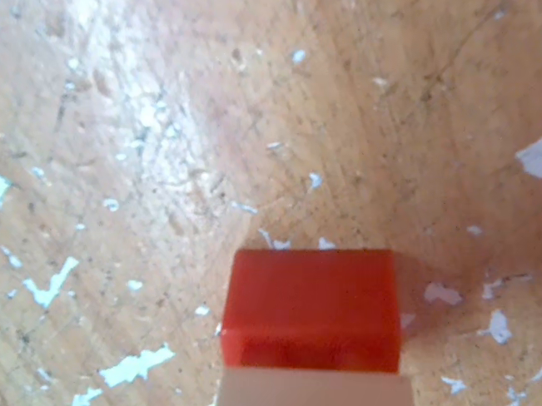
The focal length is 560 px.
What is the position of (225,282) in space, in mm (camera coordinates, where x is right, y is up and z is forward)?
(-9, -15, 120)

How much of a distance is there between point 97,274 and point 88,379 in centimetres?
3.4

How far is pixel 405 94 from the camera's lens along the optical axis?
0.301 ft

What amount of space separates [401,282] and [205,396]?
0.06 m

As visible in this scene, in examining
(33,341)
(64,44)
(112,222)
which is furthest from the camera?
(33,341)

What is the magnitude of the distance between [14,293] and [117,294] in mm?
23

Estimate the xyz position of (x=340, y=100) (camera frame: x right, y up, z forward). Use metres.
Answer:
(0.012, 0.017, 0.093)

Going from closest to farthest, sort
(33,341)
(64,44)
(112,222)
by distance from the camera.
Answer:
(64,44) < (112,222) < (33,341)

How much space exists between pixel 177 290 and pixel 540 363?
0.272ft

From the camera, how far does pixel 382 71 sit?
90 mm

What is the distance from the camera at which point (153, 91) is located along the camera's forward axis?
0.315 ft

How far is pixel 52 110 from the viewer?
0.10 metres

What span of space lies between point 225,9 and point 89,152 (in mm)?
37

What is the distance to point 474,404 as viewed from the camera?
0.446ft

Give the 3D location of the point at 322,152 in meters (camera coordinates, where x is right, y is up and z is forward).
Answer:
(0.009, 0.009, 0.100)

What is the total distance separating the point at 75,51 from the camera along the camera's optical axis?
0.09 meters

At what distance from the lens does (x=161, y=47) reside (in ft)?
0.30

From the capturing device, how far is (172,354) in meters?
0.13

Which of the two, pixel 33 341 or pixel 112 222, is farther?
pixel 33 341

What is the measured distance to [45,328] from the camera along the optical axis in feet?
0.44

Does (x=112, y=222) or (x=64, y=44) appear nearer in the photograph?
(x=64, y=44)

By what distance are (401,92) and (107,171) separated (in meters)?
0.06
